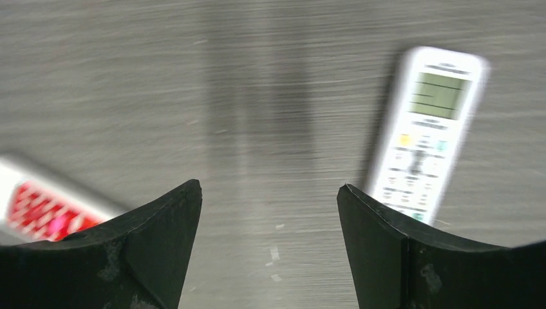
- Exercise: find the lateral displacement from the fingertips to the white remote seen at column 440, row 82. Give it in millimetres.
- 108 millimetres to the right.
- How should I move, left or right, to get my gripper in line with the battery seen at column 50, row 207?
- Left.
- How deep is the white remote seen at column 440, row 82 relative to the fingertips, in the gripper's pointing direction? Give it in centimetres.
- About 6.5 centimetres.
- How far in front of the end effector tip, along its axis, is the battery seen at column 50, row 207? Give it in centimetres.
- About 2.2 centimetres.
